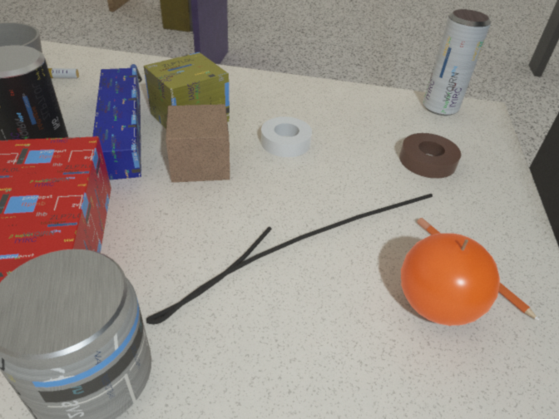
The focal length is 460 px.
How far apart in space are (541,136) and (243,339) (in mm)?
2530

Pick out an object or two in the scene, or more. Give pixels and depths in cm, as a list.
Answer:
- can (456,61): 60.4 cm
- box (185,84): 54.2 cm
- jar (69,336): 25.9 cm

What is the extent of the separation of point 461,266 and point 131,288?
0.244 meters

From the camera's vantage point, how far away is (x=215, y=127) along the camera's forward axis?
1.629ft

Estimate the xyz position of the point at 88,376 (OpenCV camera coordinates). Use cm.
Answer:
(-11.3, 9.9, 26.9)

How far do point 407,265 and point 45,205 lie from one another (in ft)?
1.001

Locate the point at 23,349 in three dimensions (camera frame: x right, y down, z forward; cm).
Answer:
(-14.1, 7.7, 25.1)

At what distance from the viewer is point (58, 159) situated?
42.5 centimetres

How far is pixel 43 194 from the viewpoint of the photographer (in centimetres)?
38.8

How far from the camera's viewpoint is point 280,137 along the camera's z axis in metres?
0.562

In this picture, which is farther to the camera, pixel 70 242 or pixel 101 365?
pixel 70 242

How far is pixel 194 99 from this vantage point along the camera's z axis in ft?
1.840

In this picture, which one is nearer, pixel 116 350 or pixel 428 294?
pixel 116 350

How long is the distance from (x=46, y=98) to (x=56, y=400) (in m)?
0.351

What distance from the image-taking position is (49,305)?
273 millimetres

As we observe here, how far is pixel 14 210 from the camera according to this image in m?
0.371

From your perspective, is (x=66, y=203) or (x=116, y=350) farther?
(x=66, y=203)

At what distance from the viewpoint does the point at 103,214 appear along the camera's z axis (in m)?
0.455
